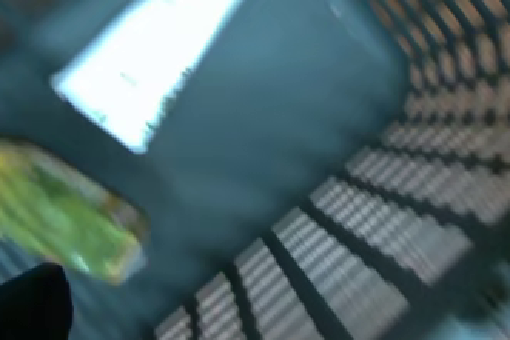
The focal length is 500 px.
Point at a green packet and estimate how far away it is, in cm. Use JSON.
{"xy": [3, 185], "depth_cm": 31.4}
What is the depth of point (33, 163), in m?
0.317
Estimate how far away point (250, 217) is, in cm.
39.2
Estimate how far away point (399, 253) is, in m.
0.230
